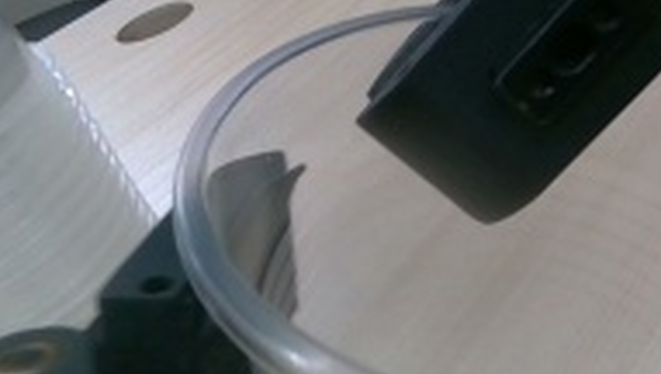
> Say the depth of pixel (185, 46). (Unit: cm)
I'd estimate 42.6 centimetres.
> How far is pixel (628, 8) from pixel (389, 98)? (Unit: cm)
3.1 centimetres
> What's the camera depth reading for pixel (1, 140)? (Unit: cm)
I'd say 17.3 centimetres.
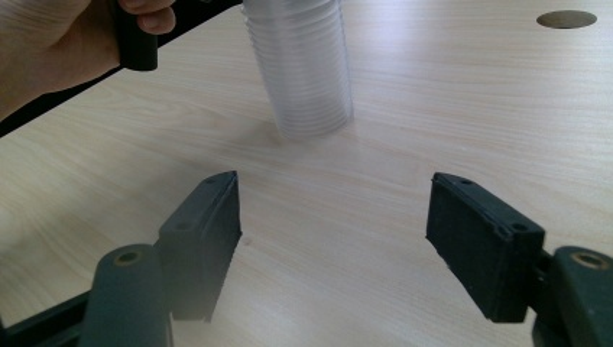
> Say the depth of pixel (516, 291). (Unit: cm)
I'd estimate 7.1 centimetres.
> How far is pixel (554, 117) from pixel (100, 19)? (Unit: cm)
31.8 centimetres
> What's the camera depth reading for pixel (100, 19)? (Unit: cm)
I'd say 20.0 centimetres.
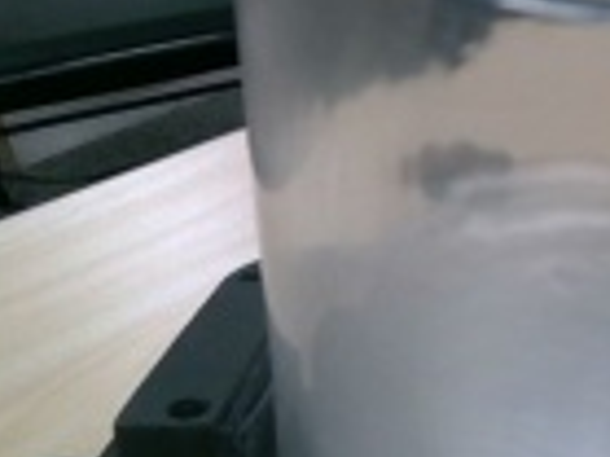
> Say the depth of pixel (204, 397). (Unit: cm)
I'd estimate 7.9 centimetres.
> How far is pixel (76, 331) from pixel (217, 19)? (Unit: cm)
75.3 centimetres
> What's the camera depth reading for pixel (76, 331)? (Unit: cm)
I'd say 35.0 centimetres.
